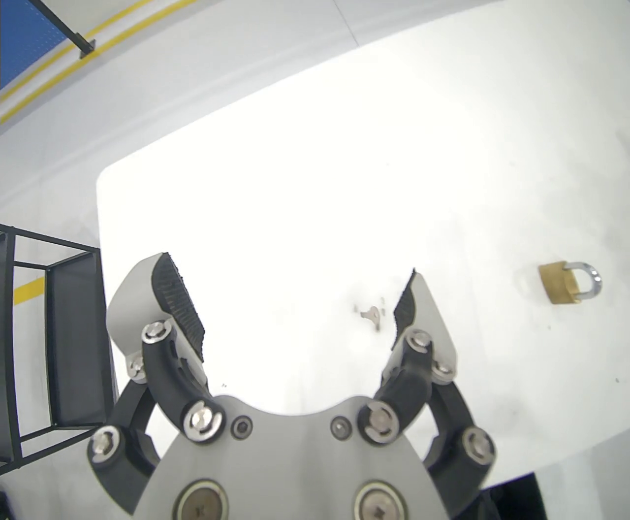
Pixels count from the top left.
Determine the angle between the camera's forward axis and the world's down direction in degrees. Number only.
13
